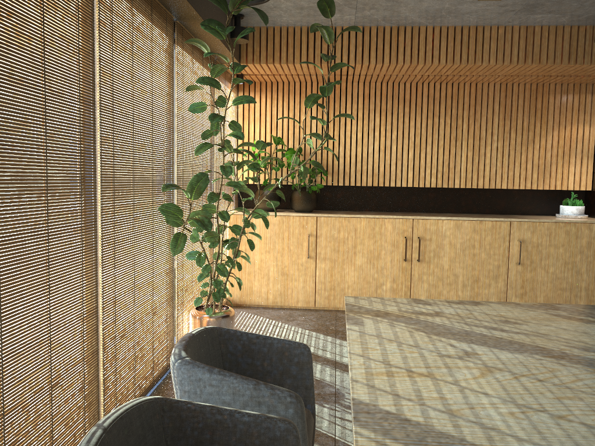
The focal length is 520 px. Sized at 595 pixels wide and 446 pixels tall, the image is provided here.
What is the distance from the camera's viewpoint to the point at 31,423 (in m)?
2.46

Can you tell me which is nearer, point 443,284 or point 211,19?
point 211,19

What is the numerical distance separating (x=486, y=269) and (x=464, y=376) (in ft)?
15.9

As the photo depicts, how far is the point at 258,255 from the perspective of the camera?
6807mm

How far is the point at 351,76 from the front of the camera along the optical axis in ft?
22.1

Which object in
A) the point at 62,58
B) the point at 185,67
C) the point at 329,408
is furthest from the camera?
the point at 185,67

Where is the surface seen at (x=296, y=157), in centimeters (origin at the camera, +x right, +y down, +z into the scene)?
(-1, -61, 482)

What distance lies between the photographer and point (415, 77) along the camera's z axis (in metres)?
6.71

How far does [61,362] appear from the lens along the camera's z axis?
272 centimetres

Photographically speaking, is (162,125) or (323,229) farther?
(323,229)

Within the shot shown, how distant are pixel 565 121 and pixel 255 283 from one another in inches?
185

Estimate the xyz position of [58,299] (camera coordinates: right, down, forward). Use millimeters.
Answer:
(-1241, 400, 2674)

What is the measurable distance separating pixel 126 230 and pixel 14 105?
1.39 m

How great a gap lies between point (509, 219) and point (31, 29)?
18.9ft

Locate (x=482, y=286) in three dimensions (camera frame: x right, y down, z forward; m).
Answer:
(2.38, 0.82, 6.62)

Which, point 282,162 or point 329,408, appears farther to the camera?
point 282,162

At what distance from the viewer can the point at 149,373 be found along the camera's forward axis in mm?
4038

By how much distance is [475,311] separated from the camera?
124 inches

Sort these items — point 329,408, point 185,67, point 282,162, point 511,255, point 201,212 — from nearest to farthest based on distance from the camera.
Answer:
point 329,408 → point 201,212 → point 185,67 → point 511,255 → point 282,162

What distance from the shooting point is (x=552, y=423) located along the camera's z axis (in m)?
1.69

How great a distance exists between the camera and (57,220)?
2.64 meters

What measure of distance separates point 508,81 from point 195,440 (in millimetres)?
6472

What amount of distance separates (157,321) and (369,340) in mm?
2242
